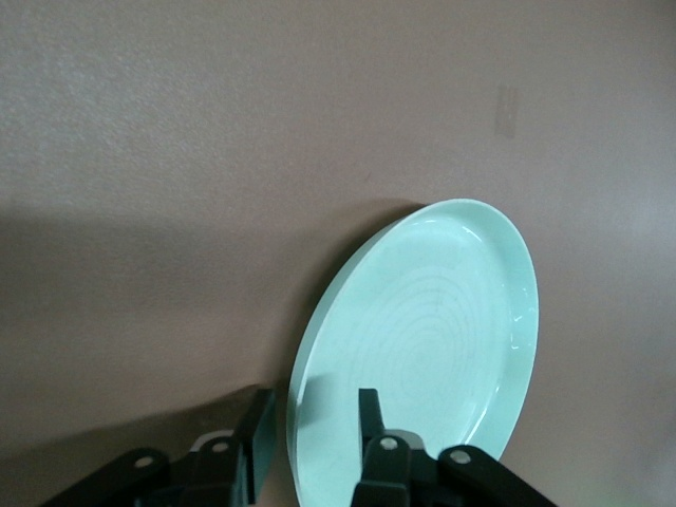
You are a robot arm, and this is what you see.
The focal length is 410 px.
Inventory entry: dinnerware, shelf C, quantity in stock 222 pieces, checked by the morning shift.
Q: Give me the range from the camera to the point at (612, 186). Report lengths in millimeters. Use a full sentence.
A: From where the picture was taken, the point at (612, 186) is about 353 millimetres away.
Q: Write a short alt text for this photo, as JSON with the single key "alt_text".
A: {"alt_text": "A pale mint-green plate by the black fingers of a gripper, against a plain brownish-grey surface."}
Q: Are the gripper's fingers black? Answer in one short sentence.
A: Yes, the gripper's fingers are black.
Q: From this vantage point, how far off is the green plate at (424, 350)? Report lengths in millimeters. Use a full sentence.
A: The scene depth at the green plate at (424, 350) is 210 millimetres.
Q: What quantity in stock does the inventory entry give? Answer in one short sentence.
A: The entry gives a quantity in stock of 222 pieces.
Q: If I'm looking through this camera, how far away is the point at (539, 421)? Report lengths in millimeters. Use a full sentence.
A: The distance from the camera to the point at (539, 421) is 332 millimetres.
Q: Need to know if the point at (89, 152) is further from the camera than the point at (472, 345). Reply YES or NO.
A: NO
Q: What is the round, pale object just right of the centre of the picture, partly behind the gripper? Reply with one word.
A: Plate
